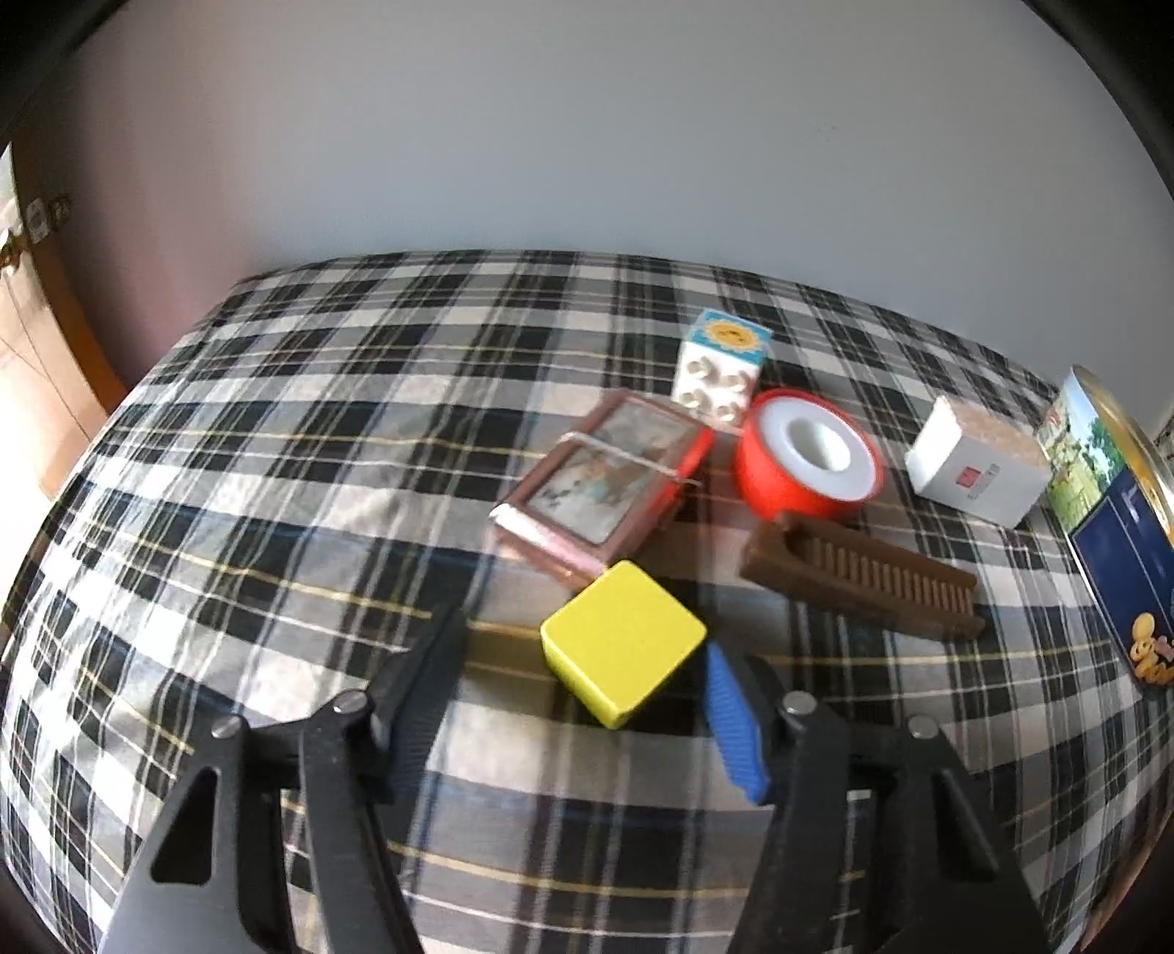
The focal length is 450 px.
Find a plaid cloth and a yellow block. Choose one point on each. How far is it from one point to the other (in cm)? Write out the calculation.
Plaid cloth: at (263, 525), depth ≈ 14.2 cm
Yellow block: at (621, 637), depth ≈ 10.1 cm
Gap across the image ≈ 13.2 cm
Depth gap = 14.2 - 10.1 = 4.1 cm
Straight-line distance = sqrt(gap across the image^2 + depth gap^2) = sqrt(13.2^2 + 4.1^2) = 13.8 cm
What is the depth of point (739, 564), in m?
0.14
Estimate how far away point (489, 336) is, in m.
0.22
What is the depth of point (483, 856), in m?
0.08
